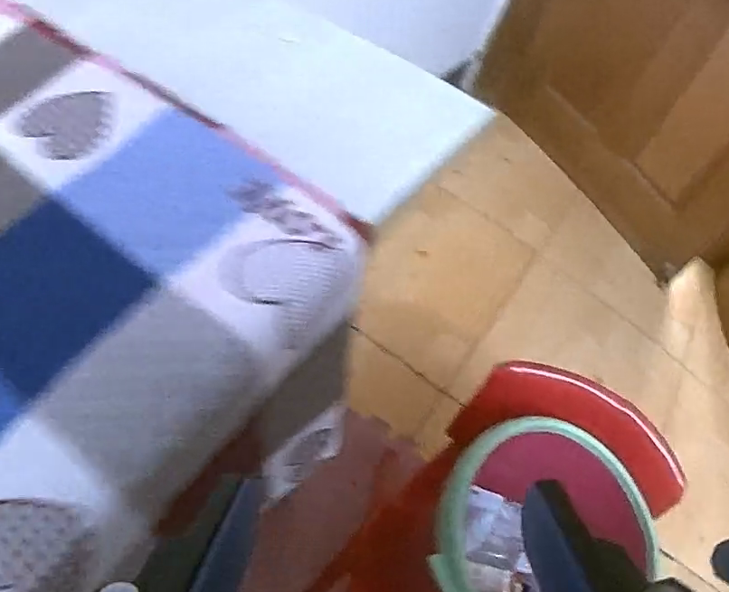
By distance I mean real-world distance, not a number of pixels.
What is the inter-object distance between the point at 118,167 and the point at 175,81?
73 mm

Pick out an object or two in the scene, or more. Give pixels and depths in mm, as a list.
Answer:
- checked heart-print cover [3, 270]: 195 mm
- stool [591, 406]: 562 mm

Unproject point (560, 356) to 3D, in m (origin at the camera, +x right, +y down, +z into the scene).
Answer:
(0.445, 0.133, 1.200)

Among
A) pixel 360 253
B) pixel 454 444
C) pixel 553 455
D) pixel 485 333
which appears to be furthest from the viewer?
pixel 485 333

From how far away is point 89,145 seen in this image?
240 mm

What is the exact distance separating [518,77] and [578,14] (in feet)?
0.99

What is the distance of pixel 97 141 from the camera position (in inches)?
9.54

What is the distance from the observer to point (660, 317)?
135.6cm

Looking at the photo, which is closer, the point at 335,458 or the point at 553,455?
the point at 553,455

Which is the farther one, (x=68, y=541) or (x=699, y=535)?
(x=699, y=535)

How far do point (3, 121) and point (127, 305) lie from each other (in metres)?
0.15

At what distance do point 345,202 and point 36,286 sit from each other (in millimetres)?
142

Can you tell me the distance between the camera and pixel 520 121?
163.9cm

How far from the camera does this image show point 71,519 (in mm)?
153

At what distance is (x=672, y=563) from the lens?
3.169ft

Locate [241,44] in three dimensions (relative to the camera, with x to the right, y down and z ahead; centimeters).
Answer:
(-7.6, -15.6, 31.1)

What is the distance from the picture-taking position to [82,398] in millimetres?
176

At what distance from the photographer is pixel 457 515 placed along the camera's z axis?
43.9cm
